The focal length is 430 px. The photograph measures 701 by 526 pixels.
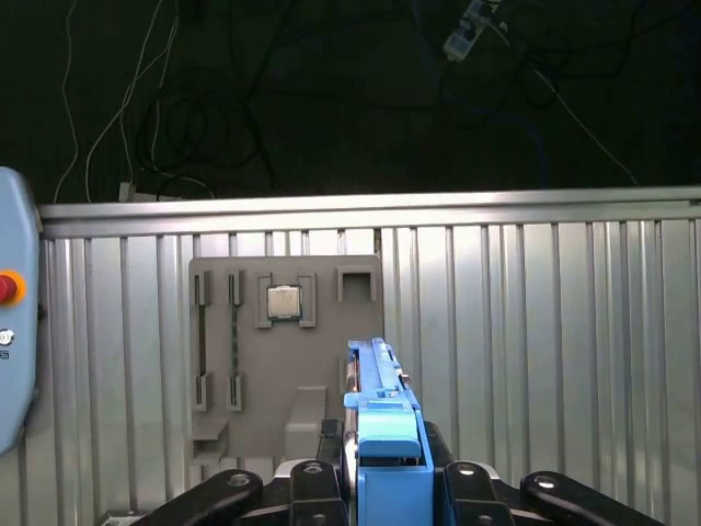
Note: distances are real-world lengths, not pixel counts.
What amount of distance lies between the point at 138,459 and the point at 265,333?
0.659ft

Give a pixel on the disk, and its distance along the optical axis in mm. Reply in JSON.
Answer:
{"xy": [378, 384], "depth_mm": 166}

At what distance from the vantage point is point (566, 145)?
1.339m

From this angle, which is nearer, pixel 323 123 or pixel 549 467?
pixel 549 467

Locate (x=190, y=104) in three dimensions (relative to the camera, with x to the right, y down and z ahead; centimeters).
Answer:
(-48.8, -49.9, 130.8)

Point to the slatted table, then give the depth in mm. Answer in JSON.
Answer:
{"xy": [548, 330], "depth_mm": 485}

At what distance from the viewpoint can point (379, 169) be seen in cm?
131.8

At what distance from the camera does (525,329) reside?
485 mm

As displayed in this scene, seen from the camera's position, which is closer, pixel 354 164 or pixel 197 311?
pixel 197 311

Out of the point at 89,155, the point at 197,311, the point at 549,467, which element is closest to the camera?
the point at 197,311

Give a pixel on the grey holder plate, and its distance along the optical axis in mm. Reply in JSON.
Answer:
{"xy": [253, 384], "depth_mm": 467}

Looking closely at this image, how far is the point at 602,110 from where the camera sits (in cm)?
134.2

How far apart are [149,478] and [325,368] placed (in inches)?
9.11

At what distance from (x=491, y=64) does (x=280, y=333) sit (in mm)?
1219

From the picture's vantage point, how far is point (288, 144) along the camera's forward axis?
51.54 inches

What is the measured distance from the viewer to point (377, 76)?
1314 millimetres

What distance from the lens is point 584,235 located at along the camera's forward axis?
0.486m

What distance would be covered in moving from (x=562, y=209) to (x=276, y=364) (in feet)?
1.184

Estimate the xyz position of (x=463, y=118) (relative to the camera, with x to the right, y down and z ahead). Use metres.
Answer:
(0.348, -0.461, 1.326)

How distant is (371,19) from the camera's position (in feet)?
4.288
